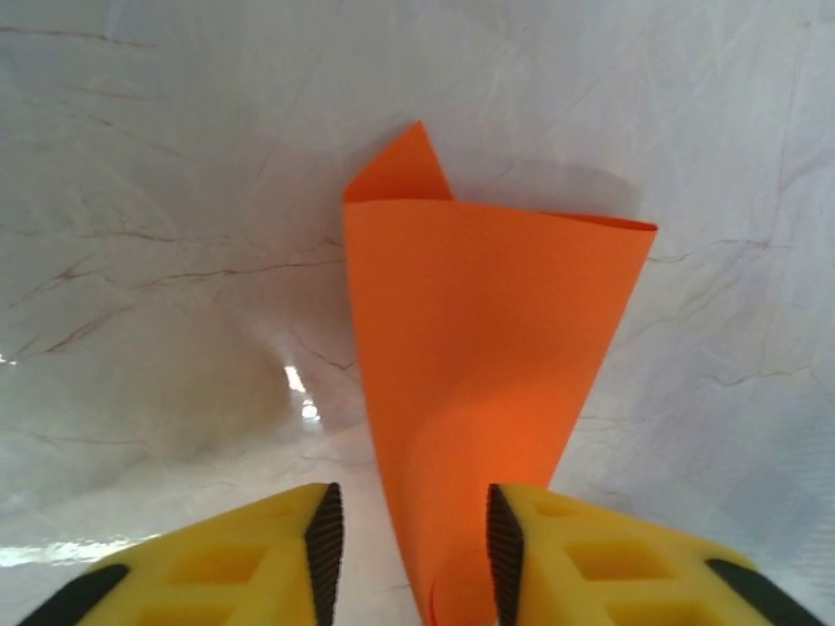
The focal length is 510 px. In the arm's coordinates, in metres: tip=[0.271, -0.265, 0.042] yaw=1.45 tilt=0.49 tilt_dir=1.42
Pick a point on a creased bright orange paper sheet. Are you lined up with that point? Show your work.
Creased bright orange paper sheet: at (488, 307)
Spot straight below the gripper: (365, 438)
Gap right in the image ≈ 0.028 m
Gap up in the image ≈ 0.026 m
Image right, in the arm's axes = (cos(yaw), sin(yaw)) = (cos(1.45), sin(1.45)) = (0.121, 0.993)
Image up, in the arm's axes = (-sin(yaw), cos(yaw)) = (-0.993, 0.121)
Move = gap right × image right + gap up × image up = 0.028 × (0.121, 0.993) + 0.026 × (-0.993, 0.121) = (-0.022, 0.031) m
Target = tip + move = (0.271, -0.265) + (-0.022, 0.031) = (0.249, -0.234) m
Distance to move = √((-0.022)² + 0.031²) = 0.038 m
Lined up (within 0.02 m)? 0.038 ≥ 0.02, so no
